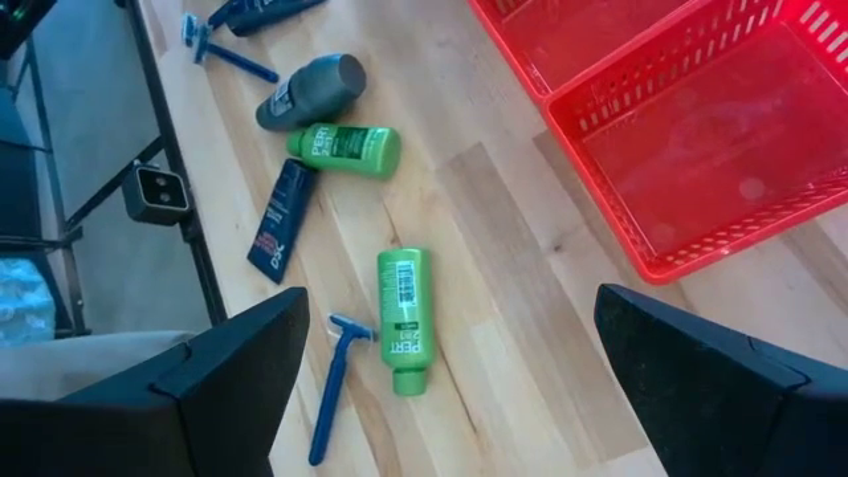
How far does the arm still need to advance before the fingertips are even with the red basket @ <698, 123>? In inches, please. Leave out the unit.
6.4
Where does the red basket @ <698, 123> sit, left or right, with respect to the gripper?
right
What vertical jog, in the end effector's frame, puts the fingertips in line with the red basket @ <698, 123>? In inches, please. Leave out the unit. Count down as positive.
-1.2
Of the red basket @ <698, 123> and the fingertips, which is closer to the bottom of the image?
the fingertips
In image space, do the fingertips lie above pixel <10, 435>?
yes
